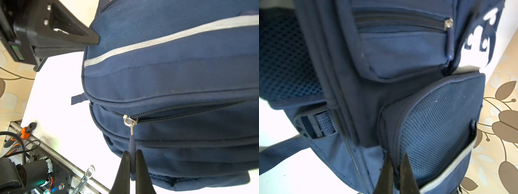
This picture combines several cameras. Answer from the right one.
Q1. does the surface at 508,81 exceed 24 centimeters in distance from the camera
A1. Yes.

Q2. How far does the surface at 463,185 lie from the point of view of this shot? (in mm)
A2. It's 641 millimeters away.

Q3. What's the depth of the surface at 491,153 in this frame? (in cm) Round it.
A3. Maybe 55 centimeters.

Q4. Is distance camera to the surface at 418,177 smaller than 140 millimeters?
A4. Yes.

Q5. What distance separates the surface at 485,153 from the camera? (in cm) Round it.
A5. Depth: 57 centimeters.

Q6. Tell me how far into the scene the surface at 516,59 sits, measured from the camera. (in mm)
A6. It's roughly 497 millimeters from the lens.

